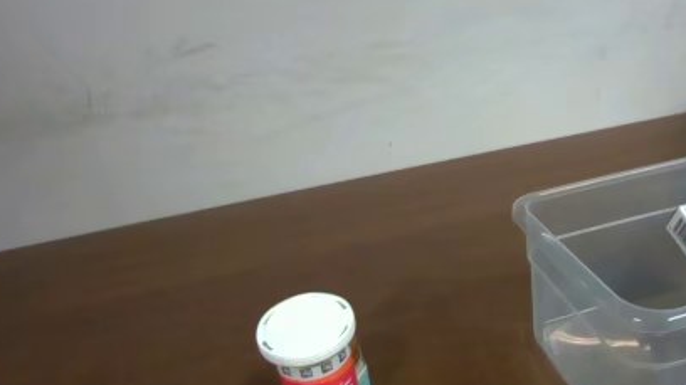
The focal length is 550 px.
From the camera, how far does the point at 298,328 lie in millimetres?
184

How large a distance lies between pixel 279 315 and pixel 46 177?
0.50 metres

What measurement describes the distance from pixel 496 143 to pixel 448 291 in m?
0.29

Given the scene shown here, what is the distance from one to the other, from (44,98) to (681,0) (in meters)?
0.71

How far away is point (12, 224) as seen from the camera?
614 millimetres

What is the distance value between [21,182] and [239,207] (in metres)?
0.22

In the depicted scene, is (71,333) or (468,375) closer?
(468,375)

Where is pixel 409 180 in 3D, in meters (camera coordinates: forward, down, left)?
(0.616, -0.013, -0.076)

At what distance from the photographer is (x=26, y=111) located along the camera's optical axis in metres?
0.57

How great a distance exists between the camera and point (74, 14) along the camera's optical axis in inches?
21.55

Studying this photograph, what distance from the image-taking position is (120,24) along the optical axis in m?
0.56

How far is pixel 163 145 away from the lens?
603 mm

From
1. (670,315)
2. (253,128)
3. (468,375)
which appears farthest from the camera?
(253,128)

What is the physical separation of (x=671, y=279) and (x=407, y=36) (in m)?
0.36

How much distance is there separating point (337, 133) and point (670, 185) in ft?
1.21

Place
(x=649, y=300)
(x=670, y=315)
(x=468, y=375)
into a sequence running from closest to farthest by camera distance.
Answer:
(x=670, y=315), (x=468, y=375), (x=649, y=300)

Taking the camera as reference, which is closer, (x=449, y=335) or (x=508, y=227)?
(x=449, y=335)

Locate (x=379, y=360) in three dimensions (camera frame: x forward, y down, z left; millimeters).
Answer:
(361, 113, -25)

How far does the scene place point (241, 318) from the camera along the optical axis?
0.43 meters

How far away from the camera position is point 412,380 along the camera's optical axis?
33.8cm

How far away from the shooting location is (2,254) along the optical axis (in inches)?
24.24

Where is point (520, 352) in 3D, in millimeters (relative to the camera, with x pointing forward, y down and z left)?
(342, 105, -117)
